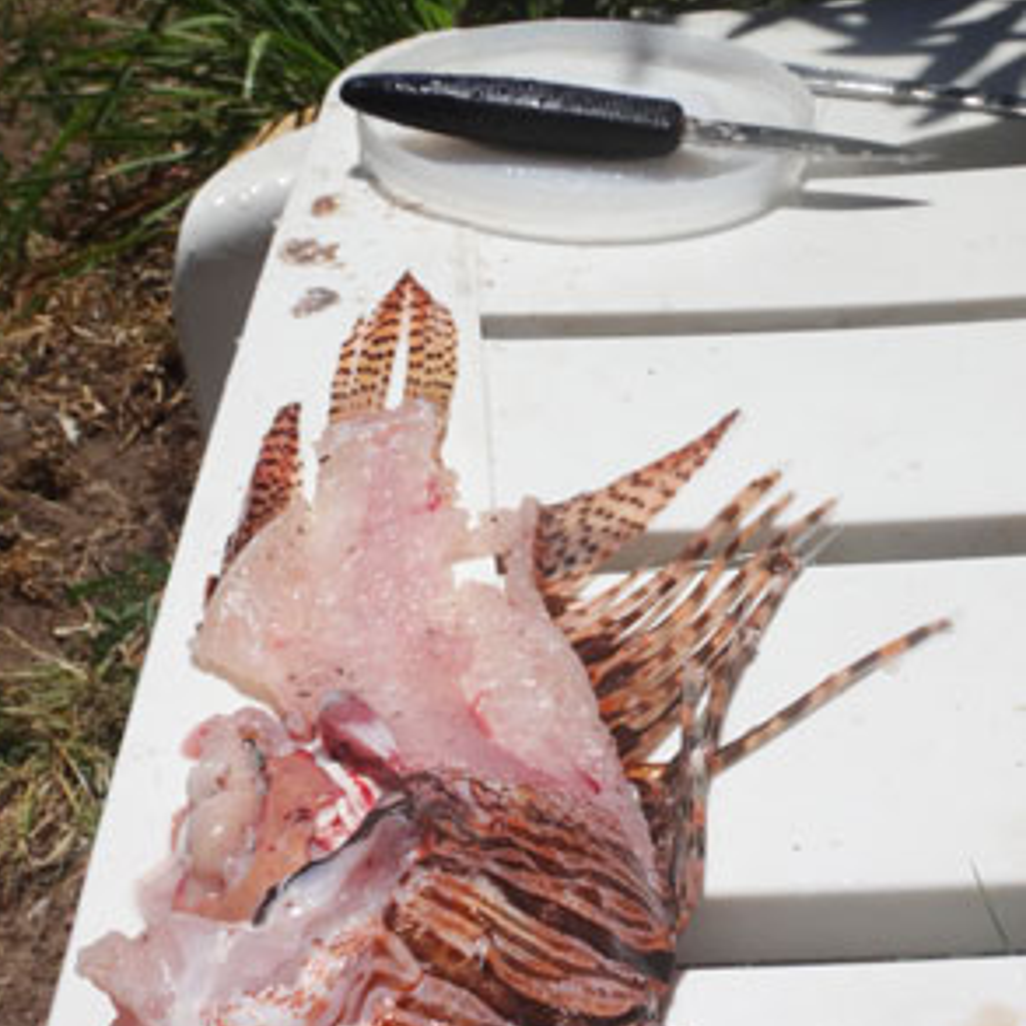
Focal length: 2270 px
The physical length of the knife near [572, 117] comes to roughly 20.8 centimetres.
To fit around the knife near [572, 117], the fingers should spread 2.2 centimetres.
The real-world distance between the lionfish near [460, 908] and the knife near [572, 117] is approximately 39.4 centimetres.
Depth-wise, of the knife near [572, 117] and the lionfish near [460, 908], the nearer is the lionfish.
